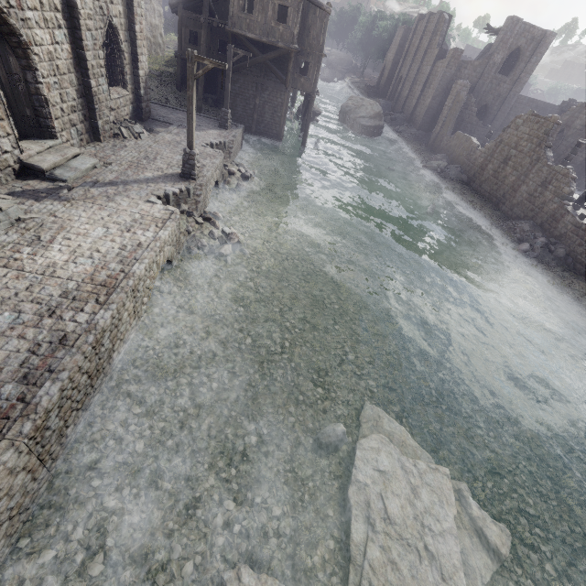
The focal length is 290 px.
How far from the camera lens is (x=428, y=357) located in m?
12.0

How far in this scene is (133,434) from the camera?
7012mm

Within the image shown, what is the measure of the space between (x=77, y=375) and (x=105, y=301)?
2072 millimetres

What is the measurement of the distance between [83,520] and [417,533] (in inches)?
283

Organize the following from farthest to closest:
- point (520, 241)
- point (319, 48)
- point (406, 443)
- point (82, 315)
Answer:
1. point (319, 48)
2. point (520, 241)
3. point (406, 443)
4. point (82, 315)

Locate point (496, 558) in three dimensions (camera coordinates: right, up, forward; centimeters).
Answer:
(496, -645, 713)

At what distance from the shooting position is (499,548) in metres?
7.17

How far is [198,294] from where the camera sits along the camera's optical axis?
35.8ft

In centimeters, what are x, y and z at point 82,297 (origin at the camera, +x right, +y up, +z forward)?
(-538, -11, 751)

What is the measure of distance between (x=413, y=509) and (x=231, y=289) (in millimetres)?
8884

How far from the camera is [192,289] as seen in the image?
10977 millimetres

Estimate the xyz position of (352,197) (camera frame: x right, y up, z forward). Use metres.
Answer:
(4.75, 7.58, 23.22)

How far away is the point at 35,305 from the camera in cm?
701

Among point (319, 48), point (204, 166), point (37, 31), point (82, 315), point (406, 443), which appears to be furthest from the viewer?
point (319, 48)

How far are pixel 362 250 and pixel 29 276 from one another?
1468cm

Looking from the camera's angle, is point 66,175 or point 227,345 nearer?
point 227,345

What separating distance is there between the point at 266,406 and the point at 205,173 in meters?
11.6

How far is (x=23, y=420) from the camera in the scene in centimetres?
514

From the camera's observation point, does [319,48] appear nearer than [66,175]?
No

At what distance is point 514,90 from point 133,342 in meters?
51.5

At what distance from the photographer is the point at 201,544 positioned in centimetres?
597

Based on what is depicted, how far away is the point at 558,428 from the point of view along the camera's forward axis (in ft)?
35.4
